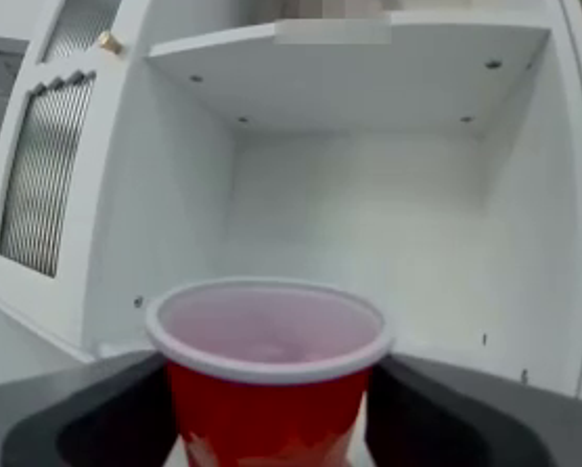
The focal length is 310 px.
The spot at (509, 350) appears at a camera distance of 269mm.
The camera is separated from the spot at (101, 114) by 287mm.
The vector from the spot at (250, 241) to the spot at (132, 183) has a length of 227mm.
